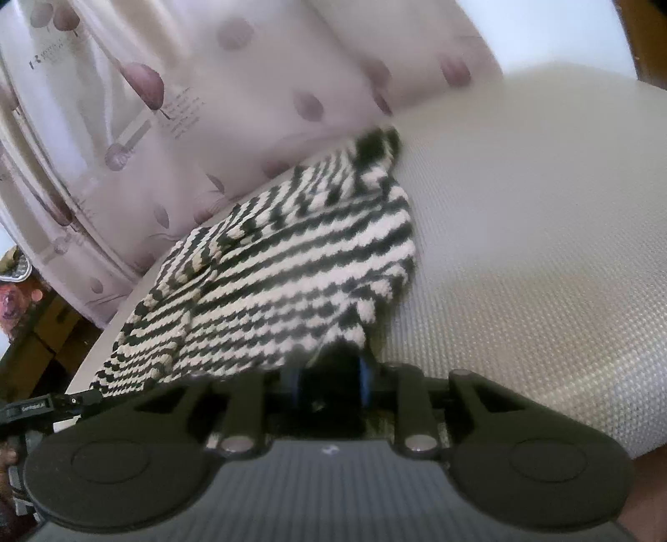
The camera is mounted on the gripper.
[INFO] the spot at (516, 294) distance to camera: 14.3 cm.
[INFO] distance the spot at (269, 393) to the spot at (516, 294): 13.0 cm.
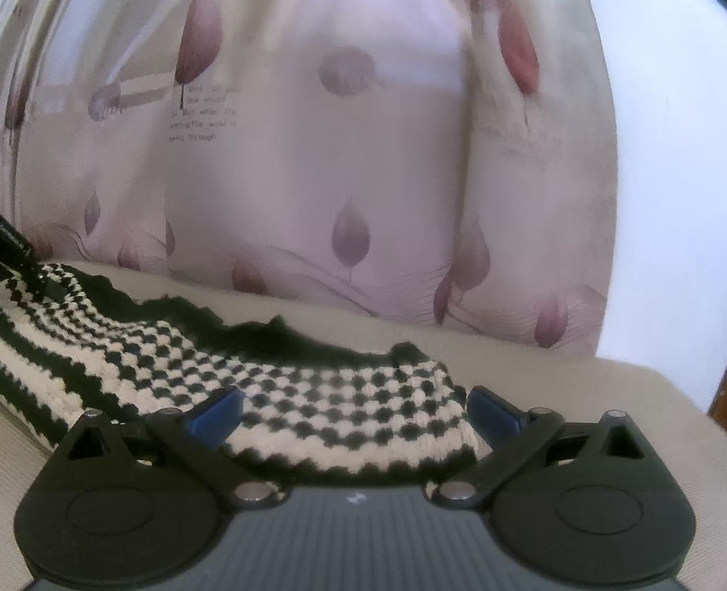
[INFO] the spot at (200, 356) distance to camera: 21.0 cm.
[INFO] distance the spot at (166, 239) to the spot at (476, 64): 49.4 cm.
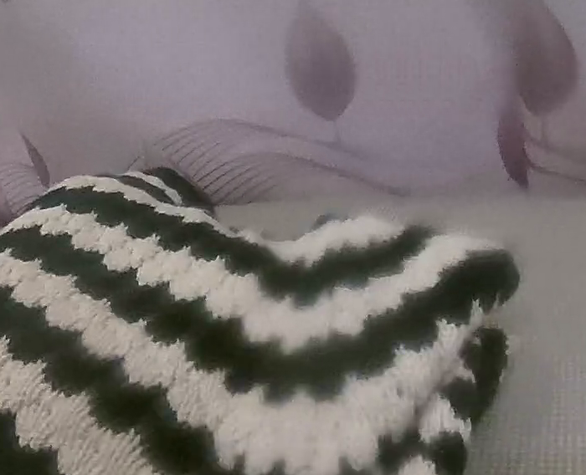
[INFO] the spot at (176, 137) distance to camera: 49.2 cm.
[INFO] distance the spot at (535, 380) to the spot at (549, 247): 12.6 cm.
